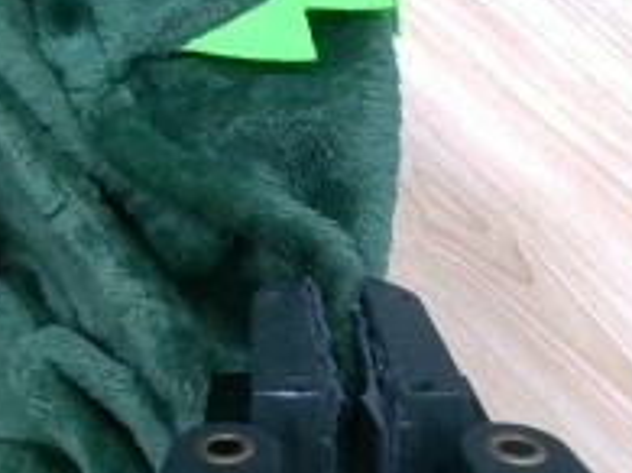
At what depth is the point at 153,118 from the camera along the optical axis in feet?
0.387

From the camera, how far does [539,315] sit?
0.826 feet

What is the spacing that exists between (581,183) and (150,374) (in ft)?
0.746

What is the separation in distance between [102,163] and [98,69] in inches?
0.68

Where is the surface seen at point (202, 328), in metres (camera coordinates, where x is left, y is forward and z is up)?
(0.018, 0.112, -0.015)

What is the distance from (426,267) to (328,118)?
151mm

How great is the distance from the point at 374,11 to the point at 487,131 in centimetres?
17.8

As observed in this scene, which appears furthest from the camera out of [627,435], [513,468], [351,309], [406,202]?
[406,202]

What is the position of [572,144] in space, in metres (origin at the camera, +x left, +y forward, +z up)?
(-0.104, 0.297, 0.037)

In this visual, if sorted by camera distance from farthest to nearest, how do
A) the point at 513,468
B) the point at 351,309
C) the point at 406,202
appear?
1. the point at 406,202
2. the point at 351,309
3. the point at 513,468

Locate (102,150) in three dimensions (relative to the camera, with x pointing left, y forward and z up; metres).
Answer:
(0.037, 0.122, 0.015)

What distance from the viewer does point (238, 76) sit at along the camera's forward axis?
116mm

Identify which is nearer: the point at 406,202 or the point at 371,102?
the point at 371,102

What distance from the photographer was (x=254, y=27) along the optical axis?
11.2cm

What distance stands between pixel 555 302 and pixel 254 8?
0.182 m

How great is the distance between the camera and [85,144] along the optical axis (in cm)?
12.3

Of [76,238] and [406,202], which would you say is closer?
[76,238]

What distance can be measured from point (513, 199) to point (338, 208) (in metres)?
0.181

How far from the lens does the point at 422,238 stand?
26.0cm

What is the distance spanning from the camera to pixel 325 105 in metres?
0.113

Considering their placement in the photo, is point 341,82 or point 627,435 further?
point 627,435

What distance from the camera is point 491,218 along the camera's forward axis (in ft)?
0.887

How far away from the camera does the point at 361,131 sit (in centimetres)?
11.3
